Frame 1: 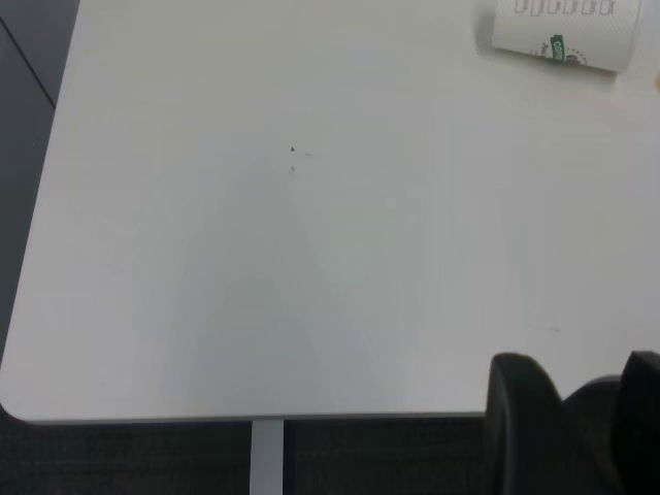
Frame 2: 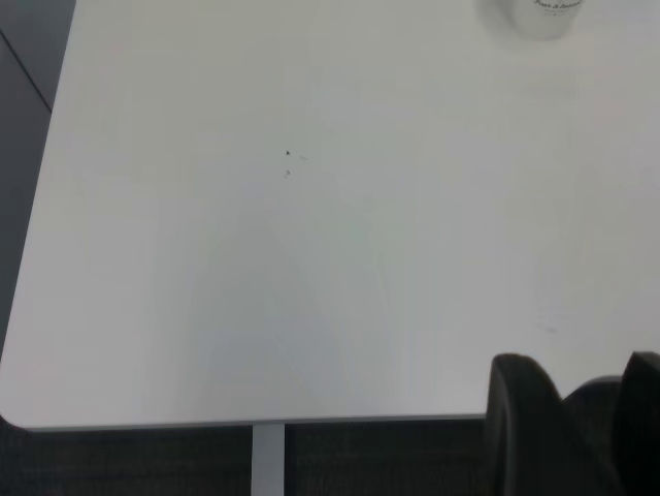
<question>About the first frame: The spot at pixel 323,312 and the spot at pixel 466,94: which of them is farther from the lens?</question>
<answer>the spot at pixel 466,94</answer>
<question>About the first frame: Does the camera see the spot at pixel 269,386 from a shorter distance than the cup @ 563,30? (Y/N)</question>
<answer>Y</answer>
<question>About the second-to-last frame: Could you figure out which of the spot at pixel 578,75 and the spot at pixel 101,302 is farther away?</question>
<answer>the spot at pixel 578,75</answer>
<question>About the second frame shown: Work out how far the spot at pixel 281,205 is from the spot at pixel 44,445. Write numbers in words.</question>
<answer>ninety-eight centimetres</answer>
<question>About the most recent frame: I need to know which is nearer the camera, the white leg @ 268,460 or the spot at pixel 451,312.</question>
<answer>the spot at pixel 451,312</answer>
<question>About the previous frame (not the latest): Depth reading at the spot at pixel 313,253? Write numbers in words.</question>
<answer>fifty-two centimetres</answer>
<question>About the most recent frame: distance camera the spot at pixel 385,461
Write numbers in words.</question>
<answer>one hundred twenty-one centimetres</answer>
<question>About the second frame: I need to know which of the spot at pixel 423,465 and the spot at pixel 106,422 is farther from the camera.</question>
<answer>the spot at pixel 423,465</answer>
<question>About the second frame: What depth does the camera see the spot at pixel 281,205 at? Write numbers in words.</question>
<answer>fifty-four centimetres</answer>
